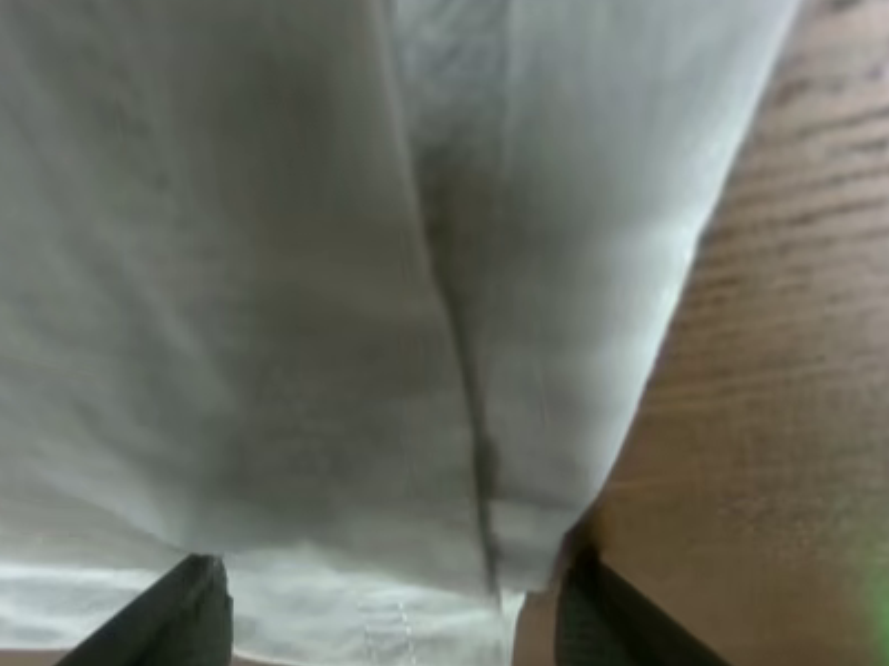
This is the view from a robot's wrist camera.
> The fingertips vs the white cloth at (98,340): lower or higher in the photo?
lower
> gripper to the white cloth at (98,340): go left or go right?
left
